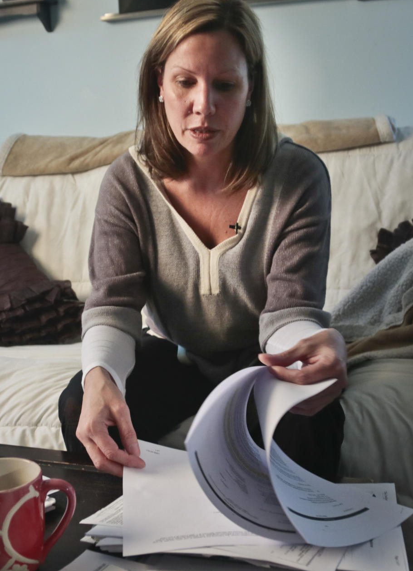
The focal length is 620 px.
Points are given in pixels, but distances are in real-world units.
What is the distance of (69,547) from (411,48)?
208 centimetres

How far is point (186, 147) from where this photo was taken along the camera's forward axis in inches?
44.0

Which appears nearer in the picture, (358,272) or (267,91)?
(267,91)

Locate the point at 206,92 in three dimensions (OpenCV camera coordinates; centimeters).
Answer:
(0, -32, 105)

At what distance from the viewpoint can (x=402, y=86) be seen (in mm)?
2201

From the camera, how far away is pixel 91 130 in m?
2.58

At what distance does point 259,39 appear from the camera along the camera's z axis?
113cm

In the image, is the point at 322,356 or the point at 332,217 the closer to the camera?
the point at 322,356

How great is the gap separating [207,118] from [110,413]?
524mm

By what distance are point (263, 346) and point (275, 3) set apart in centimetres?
165

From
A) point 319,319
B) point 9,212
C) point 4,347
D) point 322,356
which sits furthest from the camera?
point 9,212

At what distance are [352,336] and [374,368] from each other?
8.8 inches

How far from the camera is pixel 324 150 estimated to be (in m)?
2.01

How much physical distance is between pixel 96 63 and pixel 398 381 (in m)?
1.86

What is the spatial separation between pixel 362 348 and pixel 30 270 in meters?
1.11

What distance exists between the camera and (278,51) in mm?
2291

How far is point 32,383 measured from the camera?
1.43 m

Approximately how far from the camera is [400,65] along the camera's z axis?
7.18 ft

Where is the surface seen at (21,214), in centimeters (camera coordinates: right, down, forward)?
(-66, -25, 222)

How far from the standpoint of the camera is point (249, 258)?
45.4 inches

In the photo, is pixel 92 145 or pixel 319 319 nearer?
pixel 319 319

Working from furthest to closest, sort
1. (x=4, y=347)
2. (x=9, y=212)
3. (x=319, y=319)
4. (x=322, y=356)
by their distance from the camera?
1. (x=9, y=212)
2. (x=4, y=347)
3. (x=319, y=319)
4. (x=322, y=356)

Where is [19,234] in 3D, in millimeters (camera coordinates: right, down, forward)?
(-645, -175, 2159)
